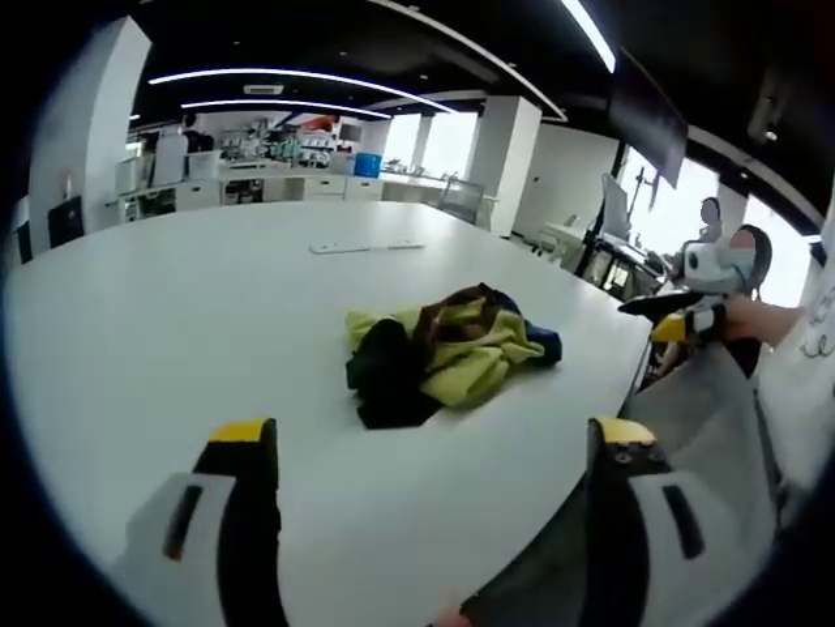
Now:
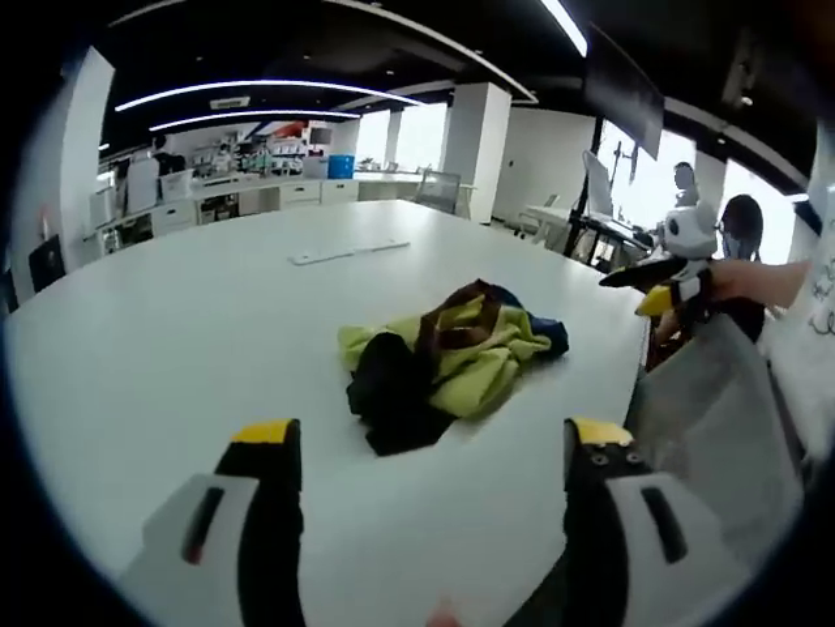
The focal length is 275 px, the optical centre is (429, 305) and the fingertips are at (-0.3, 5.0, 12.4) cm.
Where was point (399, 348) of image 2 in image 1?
[399, 335]
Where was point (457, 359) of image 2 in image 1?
[451, 352]
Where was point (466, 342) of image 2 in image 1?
[461, 338]
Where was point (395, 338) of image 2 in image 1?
[397, 325]
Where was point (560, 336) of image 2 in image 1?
[554, 345]
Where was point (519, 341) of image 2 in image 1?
[513, 344]
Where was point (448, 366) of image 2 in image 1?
[442, 357]
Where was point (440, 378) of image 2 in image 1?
[433, 367]
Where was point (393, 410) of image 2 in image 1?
[386, 391]
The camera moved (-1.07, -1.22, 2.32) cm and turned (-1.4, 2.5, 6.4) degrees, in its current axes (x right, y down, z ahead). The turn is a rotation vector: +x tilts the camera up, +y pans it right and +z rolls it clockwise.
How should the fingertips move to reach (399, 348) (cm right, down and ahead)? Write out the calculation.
Same point in image 1: (399, 335)
Lens distortion: small
Corrected for the turn = (399, 335) rotated by (1.4, -2.5, -6.4) degrees = (390, 332)
Shift in y = 332 - 348 = -16 px
Pixels from centre = 332 - 305 = 27 px
Depth = (focal length * move down - pixels from centre * move ahead) / shift = (275 * (-1.22) - 27 * 2.32) / (-16) = (-335.5 - 62.64) / (-16) = -398.14 / (-16) = 24.9 cm
Right of the camera = (x - centre x) * depth / focal length = (399 - 429) * 24.9 / 275 = -2.7 cm
Down from the camera = (y - centre y) * depth / focal length = (348 - 305) * 24.9 / 275 = 3.9 cm
Offset = (right, down, depth) - fingertips = (-2.7, 3.9, 24.9) - (-0.3, 5.0, 12.4) = (-2.4, -1.1, 12.5) cm
Would the fingertips close on that exact spot? no
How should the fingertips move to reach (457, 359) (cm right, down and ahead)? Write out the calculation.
Same point in image 1: (451, 352)
Lens distortion: small
Corrected for the turn = (451, 352) rotated by (1.4, -2.5, -6.4) degrees = (444, 343)
Shift in y = 343 - 359 = -16 px
Pixels from centre = 343 - 305 = 38 px
Depth = (focal length * move down - pixels from centre * move ahead) / shift = (275 * (-1.22) - 38 * 2.32) / (-16) = (-335.5 - 88.16) / (-16) = -423.66 / (-16) = 26.5 cm
Right of the camera = (x - centre x) * depth / focal length = (457 - 429) * 26.5 / 275 = 2.7 cm
Down from the camera = (y - centre y) * depth / focal length = (359 - 305) * 26.5 / 275 = 5.2 cm
Offset = (right, down, depth) - fingertips = (2.7, 5.2, 26.5) - (-0.3, 5.0, 12.4) = (3.0, 0.2, 14.1) cm
Would the fingertips close on that exact spot? no
